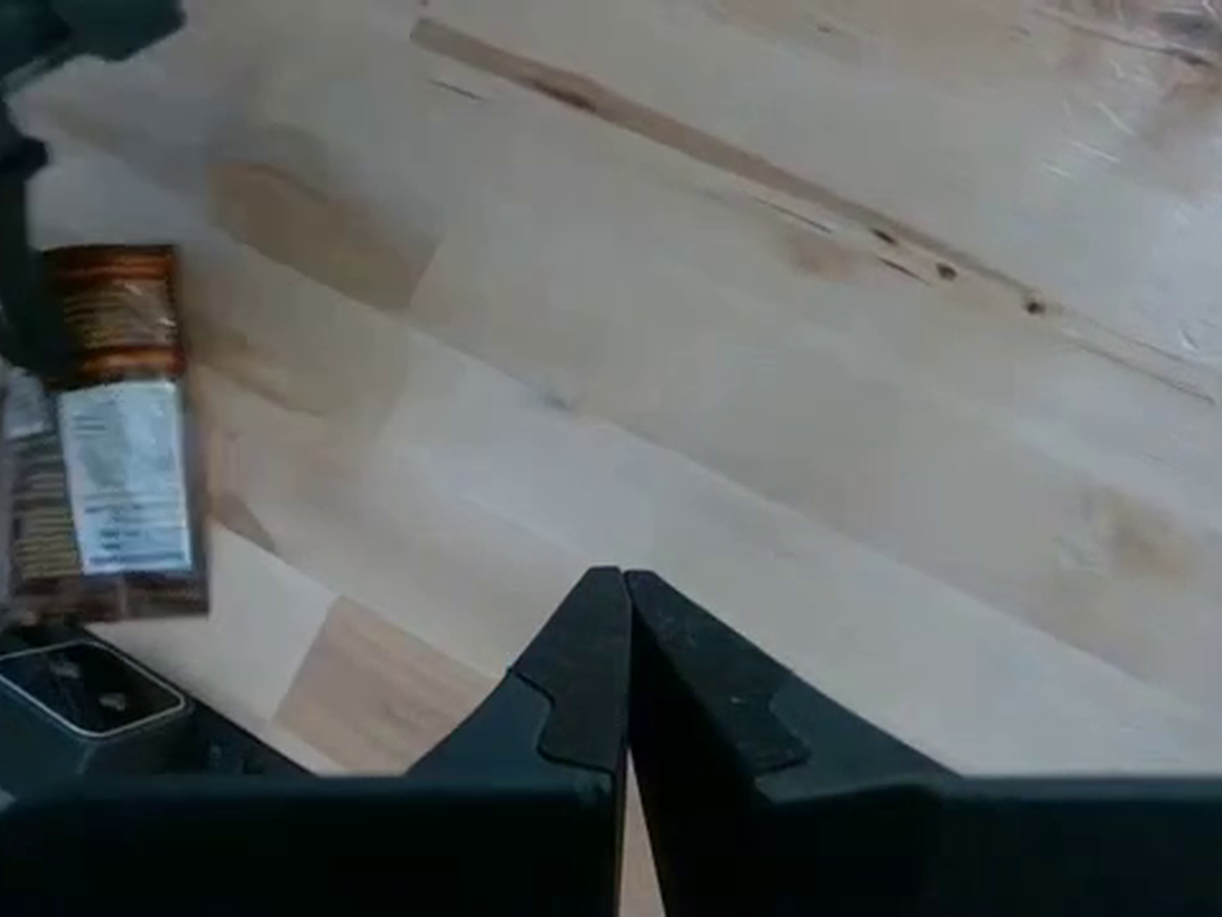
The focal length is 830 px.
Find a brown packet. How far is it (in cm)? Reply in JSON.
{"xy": [100, 482], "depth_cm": 26.8}
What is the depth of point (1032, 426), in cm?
23.9
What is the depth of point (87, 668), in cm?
24.6
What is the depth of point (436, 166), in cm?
27.9
